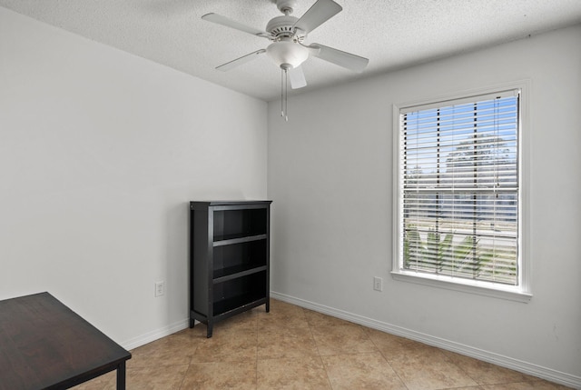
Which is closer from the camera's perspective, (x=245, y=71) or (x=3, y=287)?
(x=3, y=287)

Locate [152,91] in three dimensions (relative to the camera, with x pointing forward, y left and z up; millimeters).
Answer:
(2674, 1180, 888)

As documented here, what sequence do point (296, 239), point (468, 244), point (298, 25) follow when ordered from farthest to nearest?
1. point (296, 239)
2. point (468, 244)
3. point (298, 25)

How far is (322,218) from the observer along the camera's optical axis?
10.9 ft

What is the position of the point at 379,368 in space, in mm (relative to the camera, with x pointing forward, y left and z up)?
(2258, -648, -1257)

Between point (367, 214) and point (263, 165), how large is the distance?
144 cm

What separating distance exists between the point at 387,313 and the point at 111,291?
2.35 m

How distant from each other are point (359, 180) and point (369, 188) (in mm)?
125

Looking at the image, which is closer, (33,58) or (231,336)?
(33,58)

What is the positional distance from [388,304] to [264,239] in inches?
54.5

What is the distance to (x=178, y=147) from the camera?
113 inches

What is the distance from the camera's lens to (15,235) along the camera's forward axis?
196 cm

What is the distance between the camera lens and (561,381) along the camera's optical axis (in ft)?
6.79

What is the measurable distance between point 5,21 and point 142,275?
6.35 ft

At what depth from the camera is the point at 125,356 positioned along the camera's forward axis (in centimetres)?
108

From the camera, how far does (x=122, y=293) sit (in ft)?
8.12

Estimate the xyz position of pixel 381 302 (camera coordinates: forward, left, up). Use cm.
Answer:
(291, -85, -100)

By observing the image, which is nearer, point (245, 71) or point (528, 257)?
point (528, 257)

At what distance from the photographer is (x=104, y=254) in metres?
2.37

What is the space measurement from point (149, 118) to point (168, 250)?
1.16m

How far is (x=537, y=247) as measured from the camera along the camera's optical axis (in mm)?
2152

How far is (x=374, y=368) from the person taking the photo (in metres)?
2.26

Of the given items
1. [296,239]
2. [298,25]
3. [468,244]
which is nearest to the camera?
[298,25]
